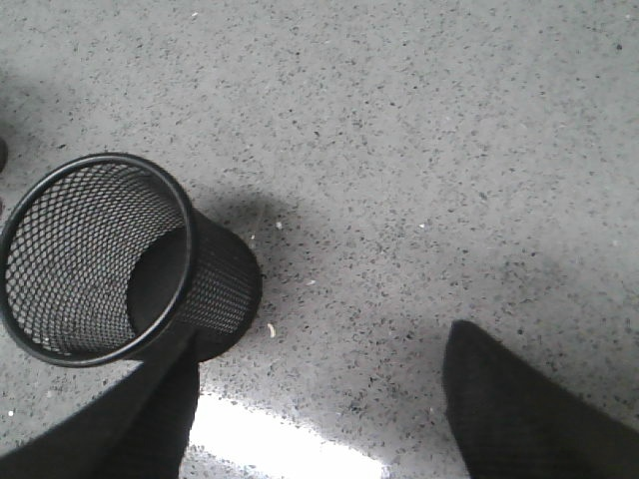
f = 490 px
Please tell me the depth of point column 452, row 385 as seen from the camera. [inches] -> Around 4.3 in.
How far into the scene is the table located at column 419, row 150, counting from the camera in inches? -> Around 11.4 in.
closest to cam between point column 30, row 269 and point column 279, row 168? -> Point column 30, row 269.
